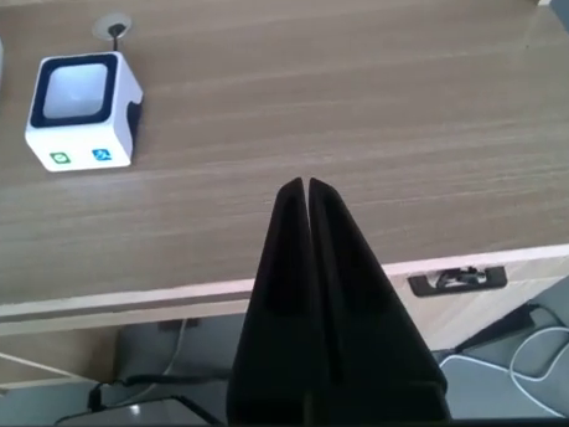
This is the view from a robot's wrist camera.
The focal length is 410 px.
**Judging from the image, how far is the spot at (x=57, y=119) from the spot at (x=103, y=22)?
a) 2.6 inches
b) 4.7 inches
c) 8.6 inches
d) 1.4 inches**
c)

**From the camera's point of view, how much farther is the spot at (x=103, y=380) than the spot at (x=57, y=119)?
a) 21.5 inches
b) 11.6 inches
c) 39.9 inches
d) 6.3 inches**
a)

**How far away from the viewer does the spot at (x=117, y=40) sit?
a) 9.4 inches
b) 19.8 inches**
b)

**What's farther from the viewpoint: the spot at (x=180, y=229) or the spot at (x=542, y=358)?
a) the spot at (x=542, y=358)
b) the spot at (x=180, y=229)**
a)

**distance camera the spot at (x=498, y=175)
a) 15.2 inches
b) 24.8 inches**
a)

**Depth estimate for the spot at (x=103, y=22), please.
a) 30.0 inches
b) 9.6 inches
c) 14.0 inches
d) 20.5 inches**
d)

